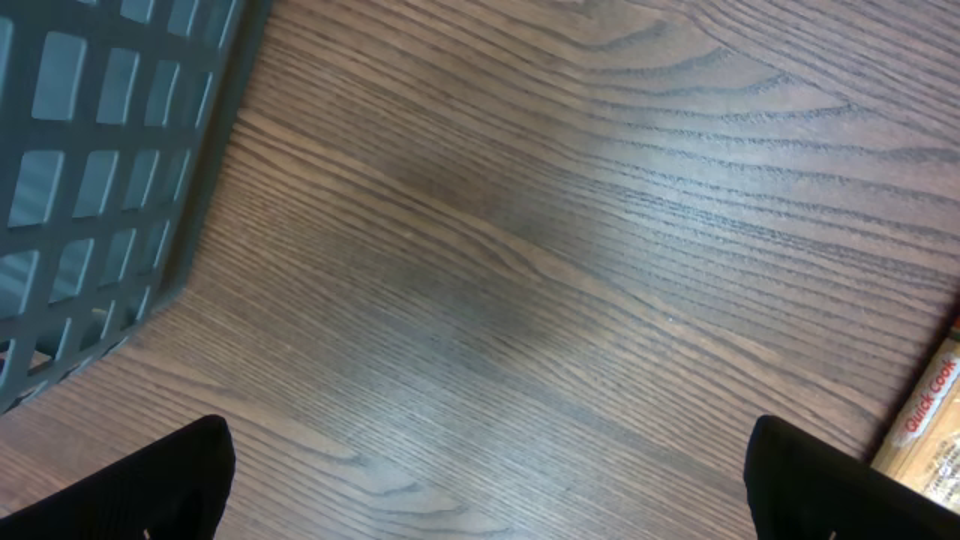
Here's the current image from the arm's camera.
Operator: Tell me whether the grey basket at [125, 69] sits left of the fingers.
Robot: yes
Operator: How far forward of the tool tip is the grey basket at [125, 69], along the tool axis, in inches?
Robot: 4.2 inches
